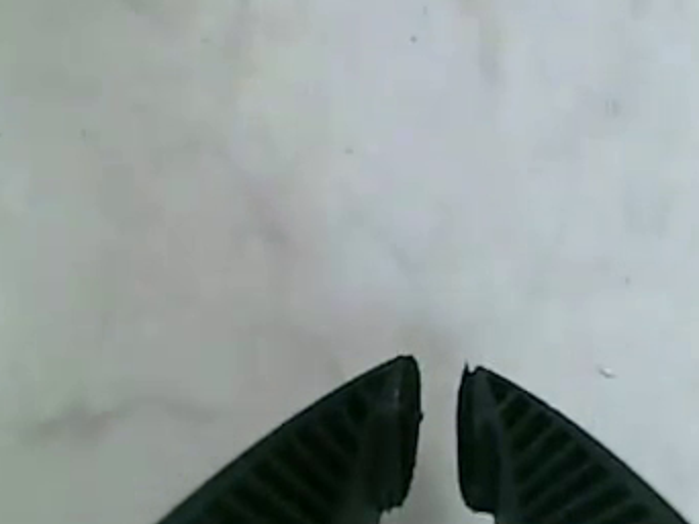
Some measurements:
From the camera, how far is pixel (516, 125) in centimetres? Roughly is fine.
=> 15
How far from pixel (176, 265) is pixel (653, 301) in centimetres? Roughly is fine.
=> 8
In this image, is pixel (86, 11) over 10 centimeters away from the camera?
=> yes
